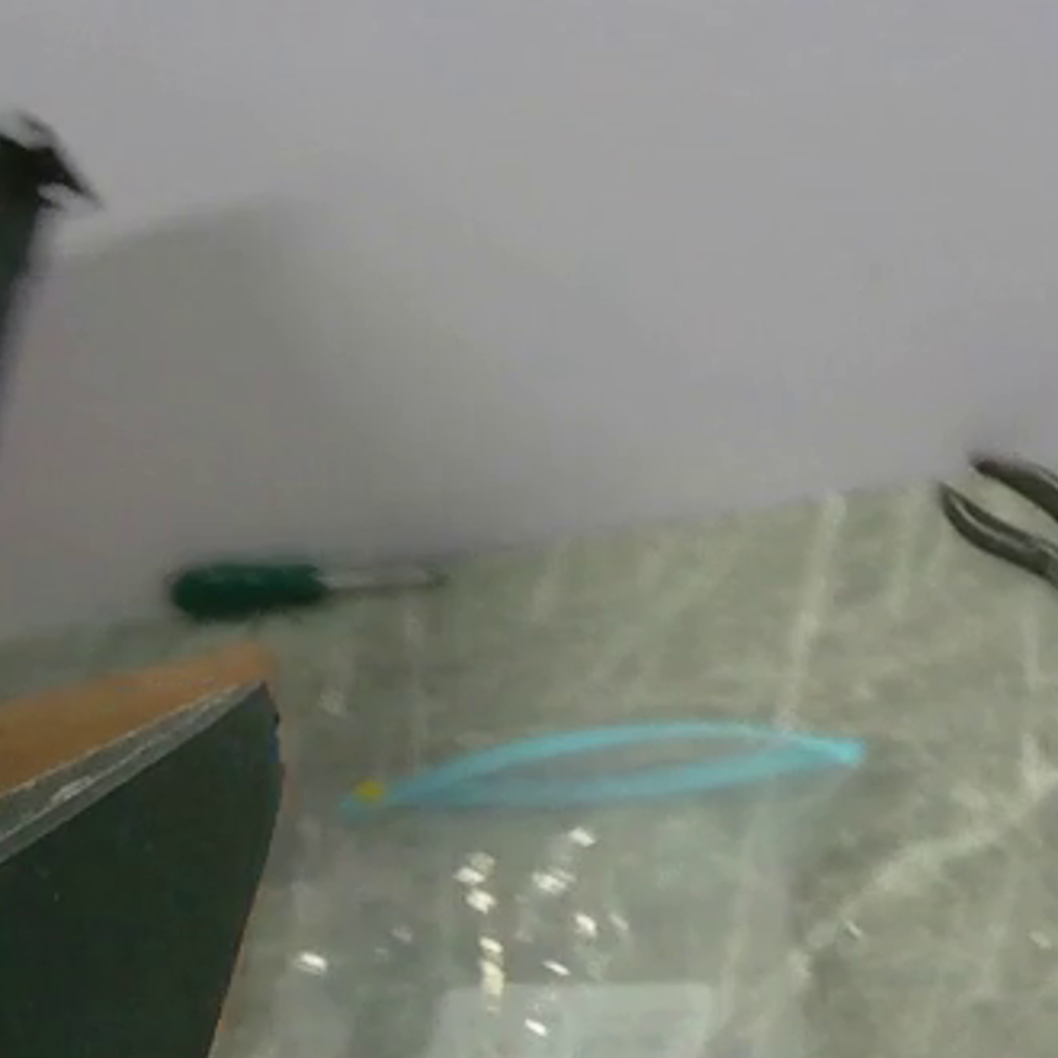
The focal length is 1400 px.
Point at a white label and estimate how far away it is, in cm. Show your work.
Position in the image: (540, 1030)
Edges: (433, 1036), (709, 1030)
Span in the image = √((709 - 433)² + (1036 - 1030)²) = 276 px
Real span ≈ 11.9 cm
Distance from the camera = focal length × real span / span in the image = 1400 × 11.9 / 276 = 60.4 cm
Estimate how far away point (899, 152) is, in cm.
60.8
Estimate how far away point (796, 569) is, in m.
0.72
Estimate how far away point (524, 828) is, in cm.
64.9
